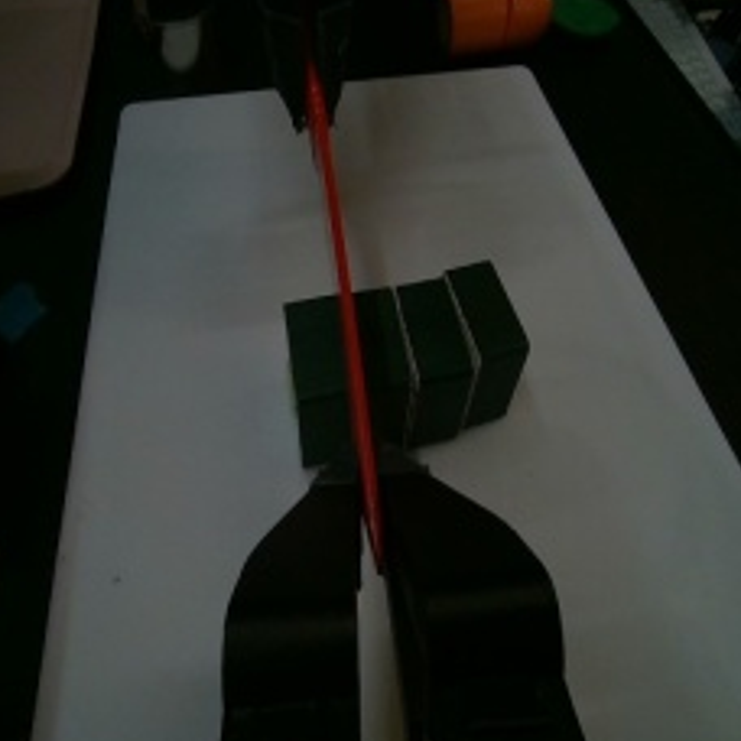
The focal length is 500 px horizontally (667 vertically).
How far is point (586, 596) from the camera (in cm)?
18.4
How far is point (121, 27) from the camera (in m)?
0.38
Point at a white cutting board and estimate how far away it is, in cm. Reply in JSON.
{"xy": [196, 381], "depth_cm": 22.8}
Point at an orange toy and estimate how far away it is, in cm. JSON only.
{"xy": [495, 1], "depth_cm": 34.3}
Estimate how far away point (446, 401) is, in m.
0.19
